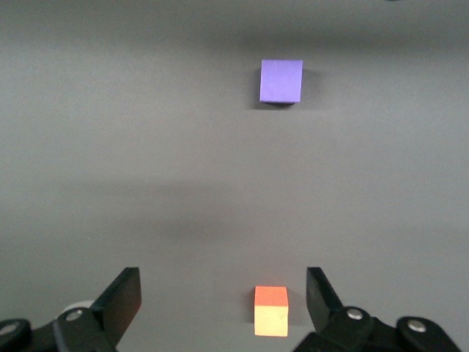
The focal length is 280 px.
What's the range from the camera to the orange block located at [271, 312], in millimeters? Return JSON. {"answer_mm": 506}
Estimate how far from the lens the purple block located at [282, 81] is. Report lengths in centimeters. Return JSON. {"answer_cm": 42.5}
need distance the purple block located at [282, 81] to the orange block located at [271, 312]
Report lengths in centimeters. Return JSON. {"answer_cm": 39.3}
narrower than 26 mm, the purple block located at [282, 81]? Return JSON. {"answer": false}
